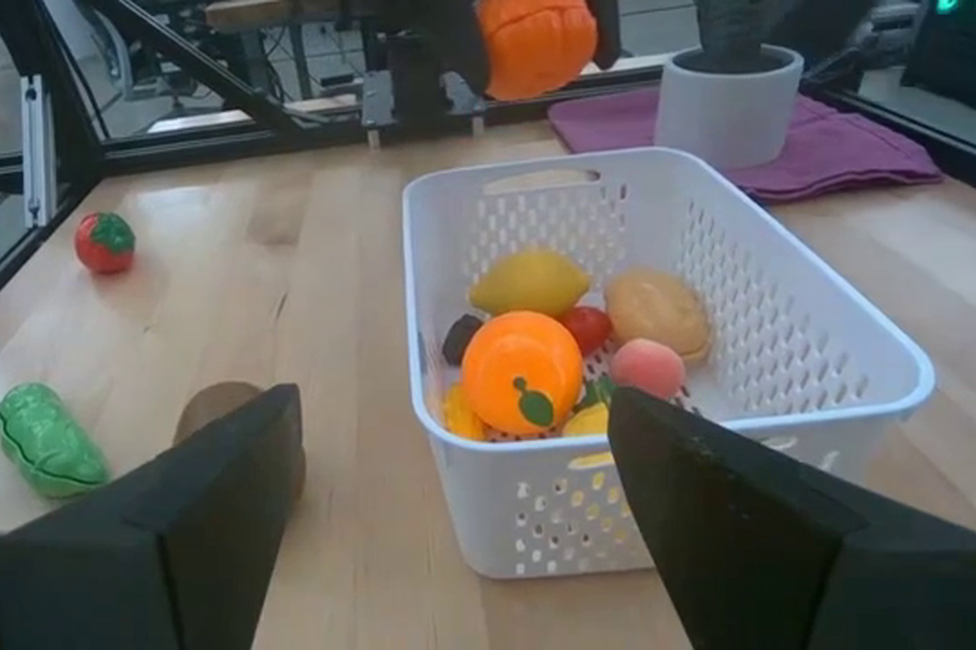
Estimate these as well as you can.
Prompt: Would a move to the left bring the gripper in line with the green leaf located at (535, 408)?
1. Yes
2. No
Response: 2. No

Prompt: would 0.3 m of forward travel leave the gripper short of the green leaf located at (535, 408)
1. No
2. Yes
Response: 1. No

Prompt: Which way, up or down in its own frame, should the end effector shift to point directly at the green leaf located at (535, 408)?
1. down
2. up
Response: 1. down

